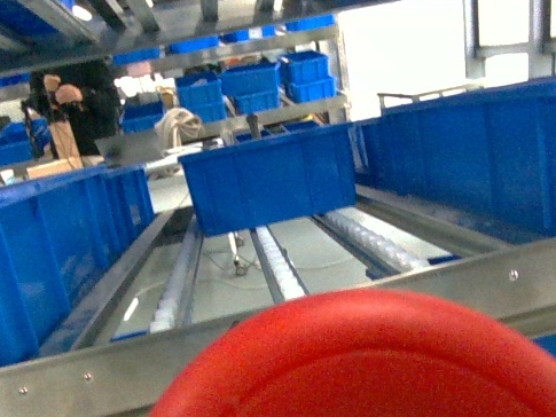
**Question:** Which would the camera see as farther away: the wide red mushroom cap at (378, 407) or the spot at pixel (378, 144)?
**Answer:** The spot at pixel (378, 144).

